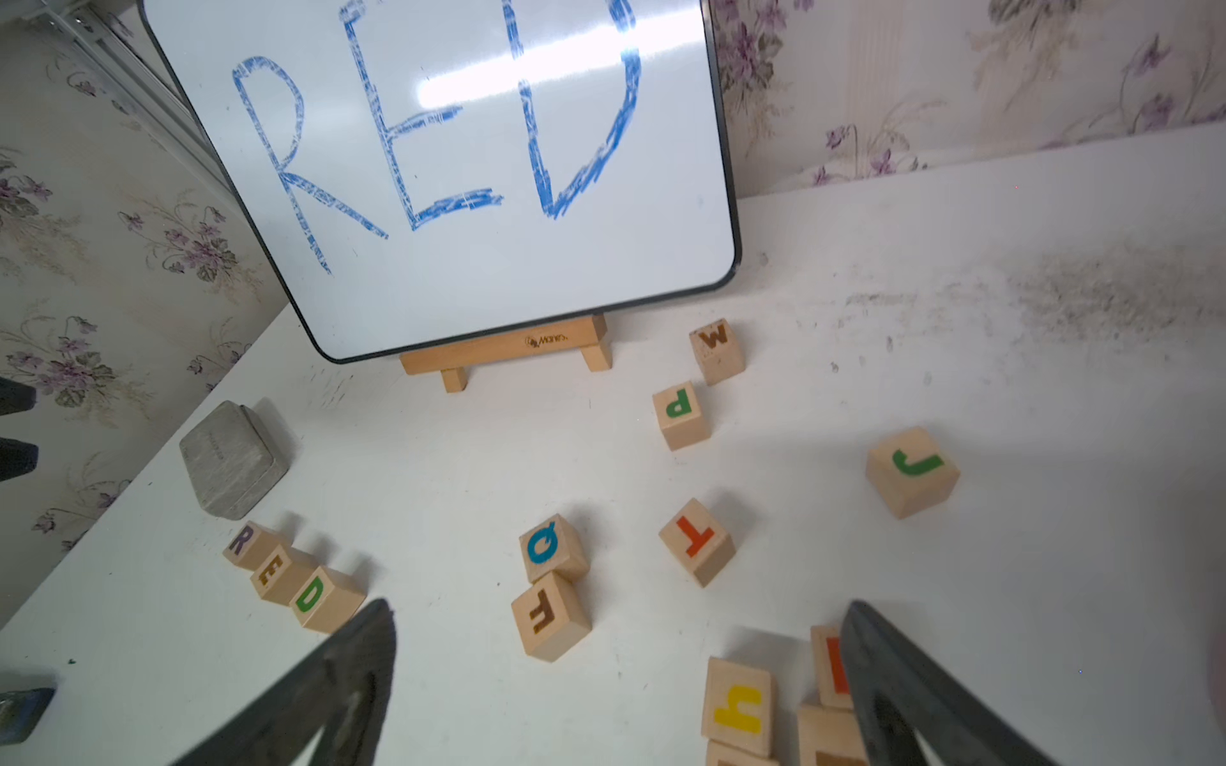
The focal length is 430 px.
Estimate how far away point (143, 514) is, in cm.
50.0
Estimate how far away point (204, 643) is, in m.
0.36
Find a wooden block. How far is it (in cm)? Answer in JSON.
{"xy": [551, 620], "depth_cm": 23.6}
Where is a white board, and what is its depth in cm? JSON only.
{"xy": [474, 157], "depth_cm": 31.1}
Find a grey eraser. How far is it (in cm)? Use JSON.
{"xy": [232, 458], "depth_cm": 44.1}
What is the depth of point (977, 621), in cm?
20.0
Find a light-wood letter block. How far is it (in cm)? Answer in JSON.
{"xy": [696, 535], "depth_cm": 23.7}
